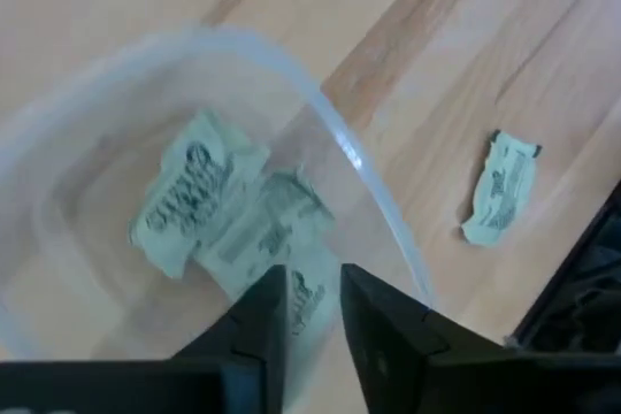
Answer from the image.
gripper to the tub at pixel (78,276): go left or go right? -> Left.
Estimate depth: the tub at pixel (78,276). [millimeters] -> Roughly 124 millimetres.
From the hand camera, give the tub at pixel (78,276)'s vertical offset from the gripper centerline. [millimeters] -> 8 millimetres down.
